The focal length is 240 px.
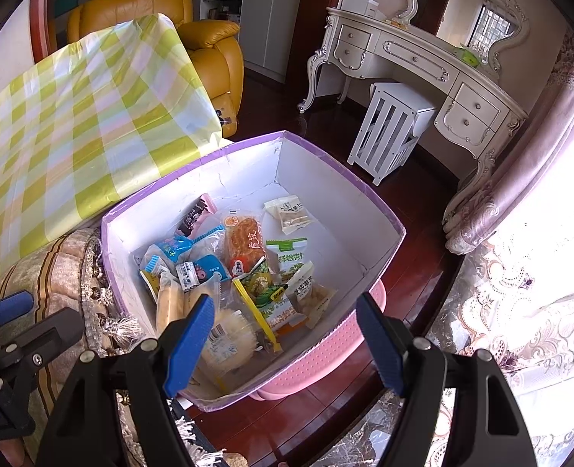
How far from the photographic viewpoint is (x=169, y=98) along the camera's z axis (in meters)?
0.291

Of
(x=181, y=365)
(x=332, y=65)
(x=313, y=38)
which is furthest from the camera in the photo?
(x=332, y=65)

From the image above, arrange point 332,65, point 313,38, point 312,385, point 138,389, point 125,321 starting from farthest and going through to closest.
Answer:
point 332,65 → point 313,38 → point 312,385 → point 125,321 → point 138,389

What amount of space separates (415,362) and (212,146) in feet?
0.971

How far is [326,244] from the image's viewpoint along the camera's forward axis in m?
0.379

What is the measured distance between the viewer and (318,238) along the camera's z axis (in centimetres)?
38.3

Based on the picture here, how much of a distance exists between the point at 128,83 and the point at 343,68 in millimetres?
1166

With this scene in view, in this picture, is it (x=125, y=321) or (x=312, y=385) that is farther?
(x=312, y=385)

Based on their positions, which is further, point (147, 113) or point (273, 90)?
point (273, 90)

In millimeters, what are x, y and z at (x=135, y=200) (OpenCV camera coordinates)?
(-184, -40, 242)

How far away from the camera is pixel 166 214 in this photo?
304 mm

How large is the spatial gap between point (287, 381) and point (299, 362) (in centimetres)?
3.2

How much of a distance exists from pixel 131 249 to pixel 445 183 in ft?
5.691

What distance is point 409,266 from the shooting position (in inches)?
37.45

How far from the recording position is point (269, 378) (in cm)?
16.6

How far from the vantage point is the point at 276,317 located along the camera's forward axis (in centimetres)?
26.6

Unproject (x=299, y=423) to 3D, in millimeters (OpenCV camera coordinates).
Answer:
(43, 627, 596)

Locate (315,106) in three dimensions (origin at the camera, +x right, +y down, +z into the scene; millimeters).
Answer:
(212, -943, 1568)

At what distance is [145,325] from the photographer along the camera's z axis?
196 mm

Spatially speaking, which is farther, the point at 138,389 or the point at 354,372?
the point at 354,372

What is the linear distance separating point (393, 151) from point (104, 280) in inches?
45.26

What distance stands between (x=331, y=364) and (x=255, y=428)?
1.802 ft

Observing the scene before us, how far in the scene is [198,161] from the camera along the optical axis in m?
0.285
